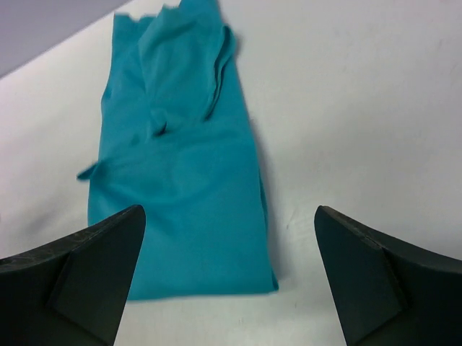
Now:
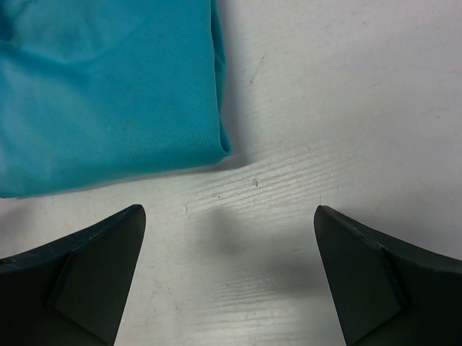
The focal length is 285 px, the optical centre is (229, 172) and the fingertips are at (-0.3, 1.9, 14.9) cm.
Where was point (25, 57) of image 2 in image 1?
[116, 194]
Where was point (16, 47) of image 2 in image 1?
[105, 183]
